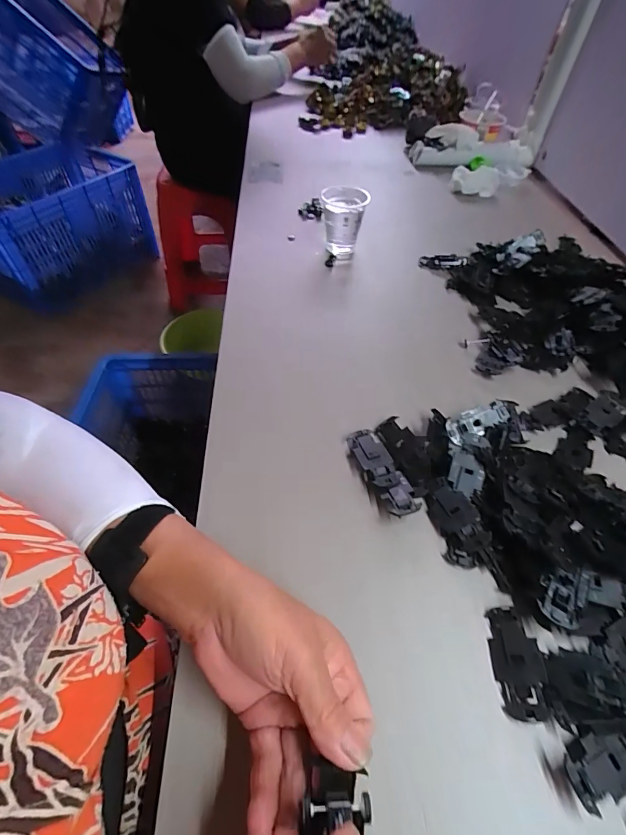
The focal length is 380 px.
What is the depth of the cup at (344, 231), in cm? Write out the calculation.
Edges: (343, 186), (349, 260)
Real size ~ 10.7 cm
Size in pixels = sqrt((349 - 343)**2 + (260 - 186)**2) = 74 px
Distance = focal length * real size / size in pixels = 380 * 10.7 / 74 = 54.9 cm
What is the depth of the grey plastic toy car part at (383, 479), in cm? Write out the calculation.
Edges: (352, 433), (407, 515)
Real size ~ 8.7 cm
Size in pixels = sqrt((407 - 352)**2 + (515 - 433)**2) = 99 px
Distance = focal length * real size / size in pixels = 380 * 8.7 / 99 = 33.4 cm
